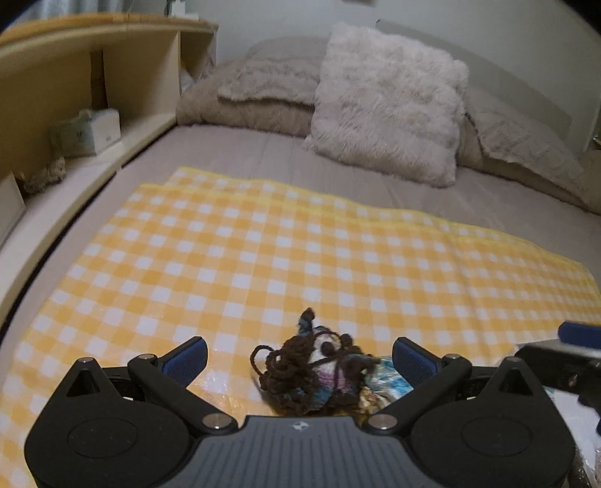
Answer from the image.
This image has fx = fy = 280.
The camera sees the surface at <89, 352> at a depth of 192mm.
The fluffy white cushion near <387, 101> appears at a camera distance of 482mm.
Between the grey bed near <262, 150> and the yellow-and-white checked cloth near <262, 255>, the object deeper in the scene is the grey bed.
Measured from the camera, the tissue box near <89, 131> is 377mm away.
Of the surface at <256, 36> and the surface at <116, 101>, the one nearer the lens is the surface at <116, 101>.
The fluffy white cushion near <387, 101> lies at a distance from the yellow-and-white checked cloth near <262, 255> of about 434mm.
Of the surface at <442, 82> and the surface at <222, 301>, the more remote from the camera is the surface at <442, 82>.
